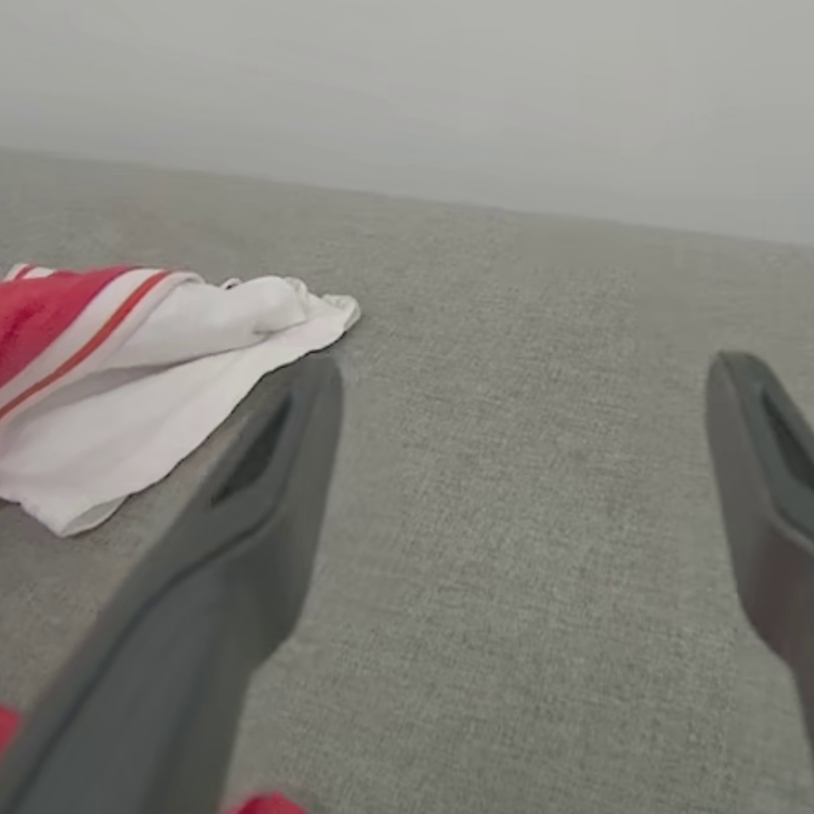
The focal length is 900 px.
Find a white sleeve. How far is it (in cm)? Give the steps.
Location: (119, 425)
Endpoints: (16, 503), (297, 280)
Size in the image = √((297 - 16)² + (503 - 280)²) = 359 px
True size ≈ 11.8 cm
Distance = focal length × true size / size in the image = 900 × 11.8 / 359 = 29.6 cm
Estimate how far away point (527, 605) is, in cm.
24.4
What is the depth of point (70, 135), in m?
0.71
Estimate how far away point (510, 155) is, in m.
0.60
